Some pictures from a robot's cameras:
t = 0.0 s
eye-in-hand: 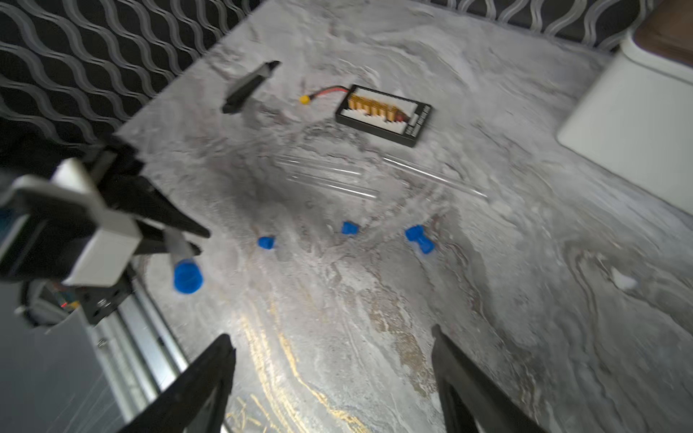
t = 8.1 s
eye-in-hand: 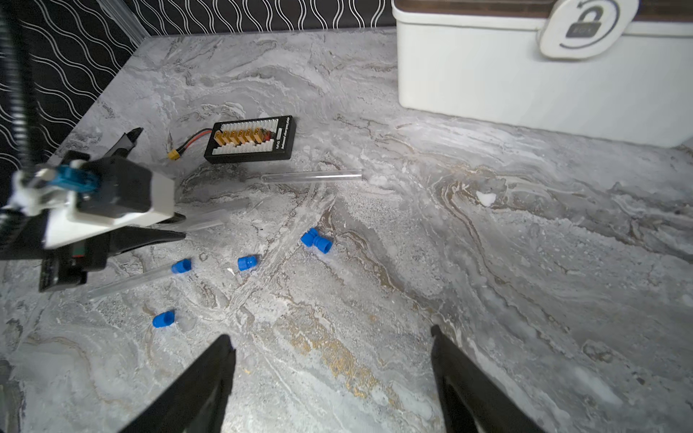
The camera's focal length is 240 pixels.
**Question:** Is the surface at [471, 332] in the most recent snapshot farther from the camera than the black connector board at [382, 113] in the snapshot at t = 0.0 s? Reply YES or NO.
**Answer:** NO

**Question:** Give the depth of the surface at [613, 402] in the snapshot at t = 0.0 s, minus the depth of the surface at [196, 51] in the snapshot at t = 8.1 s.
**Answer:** -0.338 meters

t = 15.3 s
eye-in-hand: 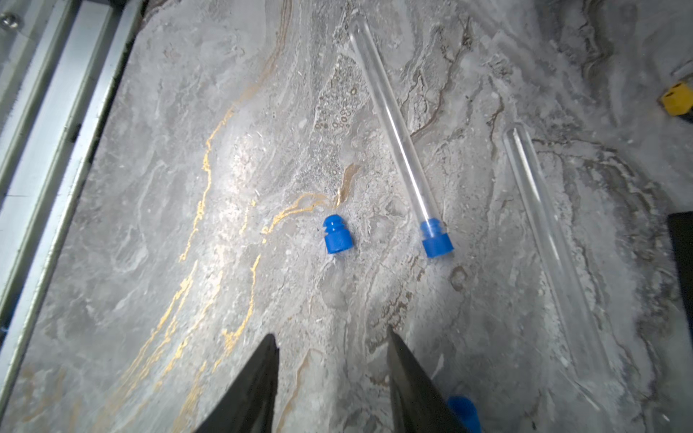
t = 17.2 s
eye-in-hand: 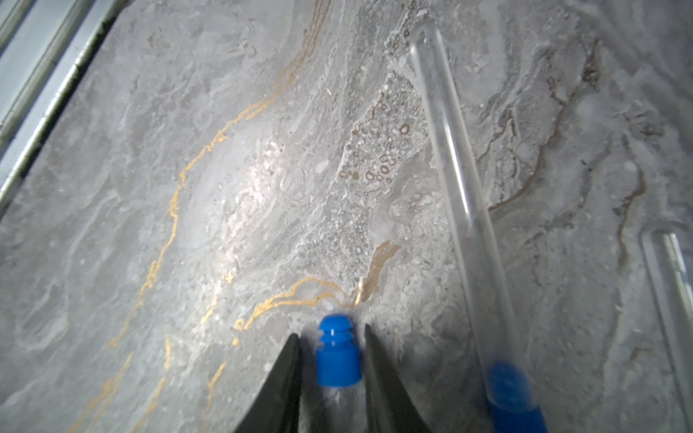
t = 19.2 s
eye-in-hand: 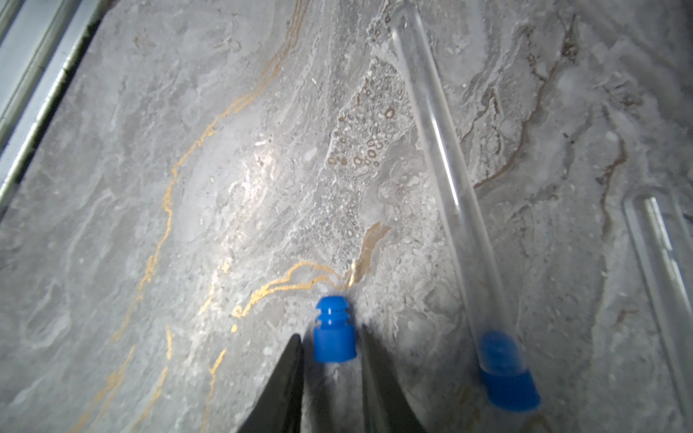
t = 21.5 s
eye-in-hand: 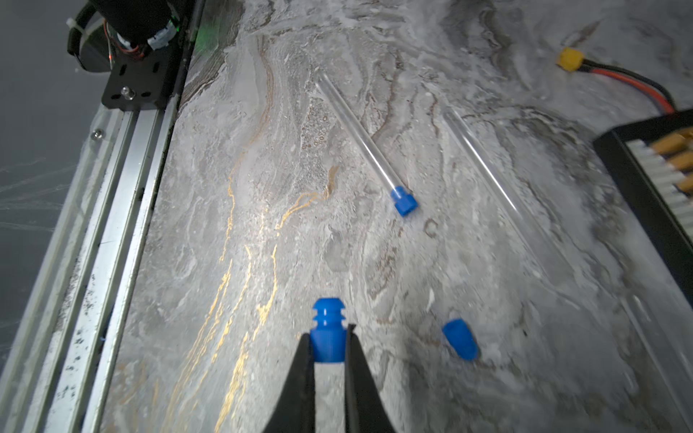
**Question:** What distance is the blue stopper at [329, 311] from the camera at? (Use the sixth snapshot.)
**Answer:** Approx. 0.092 meters

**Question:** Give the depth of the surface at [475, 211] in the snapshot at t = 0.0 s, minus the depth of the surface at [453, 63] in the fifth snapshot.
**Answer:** 0.202 meters

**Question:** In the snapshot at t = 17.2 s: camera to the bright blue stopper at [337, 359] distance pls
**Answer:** Approx. 0.088 meters

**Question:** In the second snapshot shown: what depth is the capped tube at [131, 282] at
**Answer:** Approx. 0.341 meters

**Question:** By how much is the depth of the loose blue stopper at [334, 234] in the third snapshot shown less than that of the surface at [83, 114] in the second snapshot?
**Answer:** 0.461 meters

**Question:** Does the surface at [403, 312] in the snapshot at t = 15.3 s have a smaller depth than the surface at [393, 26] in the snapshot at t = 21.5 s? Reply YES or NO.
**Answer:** YES

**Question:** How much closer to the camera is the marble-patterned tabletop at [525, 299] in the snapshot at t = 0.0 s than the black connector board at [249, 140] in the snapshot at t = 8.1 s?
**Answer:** 0.114 meters

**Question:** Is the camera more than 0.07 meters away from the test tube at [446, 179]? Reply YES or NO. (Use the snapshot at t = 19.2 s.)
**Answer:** YES

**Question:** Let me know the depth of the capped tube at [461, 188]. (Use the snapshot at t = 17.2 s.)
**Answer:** Approx. 0.105 meters

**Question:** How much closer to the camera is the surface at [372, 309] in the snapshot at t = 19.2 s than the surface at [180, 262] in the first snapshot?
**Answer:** 0.051 meters

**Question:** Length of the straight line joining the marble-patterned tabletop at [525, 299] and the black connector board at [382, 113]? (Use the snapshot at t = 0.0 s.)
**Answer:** Approx. 0.299 meters

